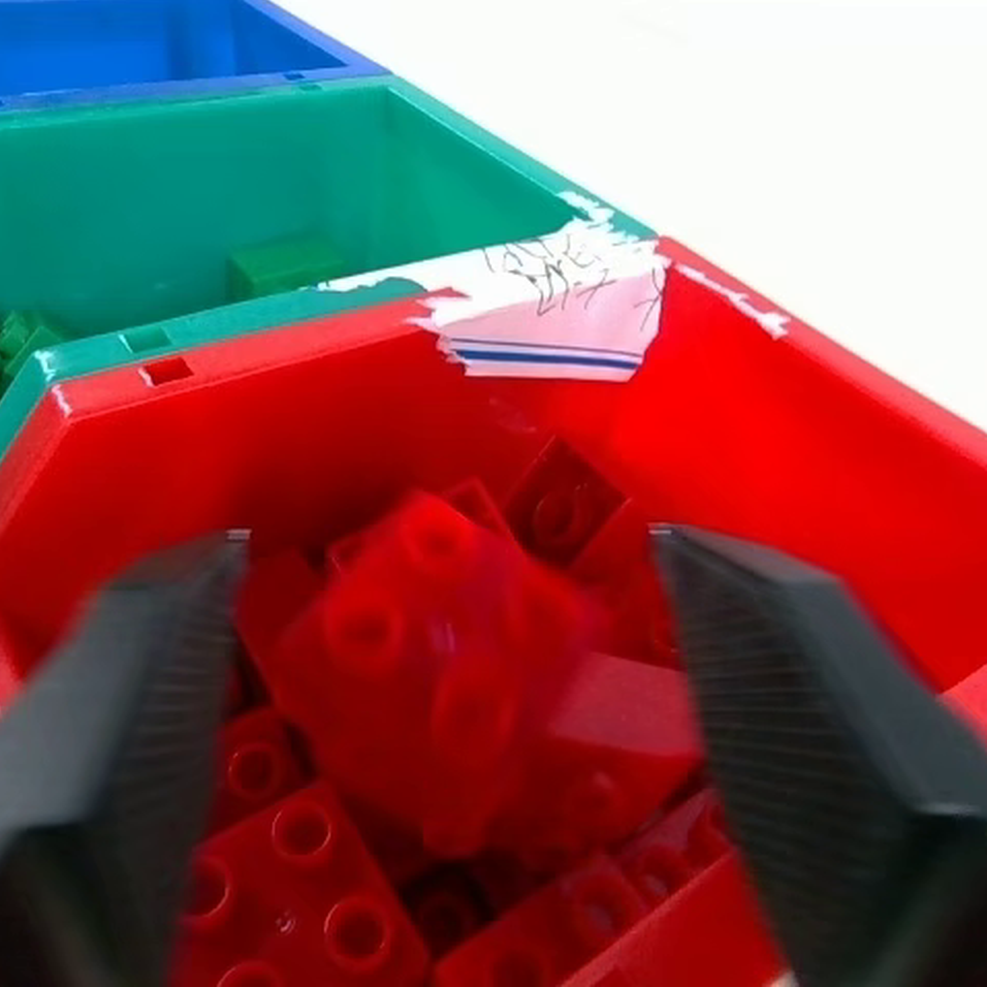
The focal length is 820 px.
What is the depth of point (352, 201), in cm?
26.1
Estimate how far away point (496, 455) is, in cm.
18.0
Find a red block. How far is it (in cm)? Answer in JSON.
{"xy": [444, 657], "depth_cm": 11.5}
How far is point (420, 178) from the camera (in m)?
0.248
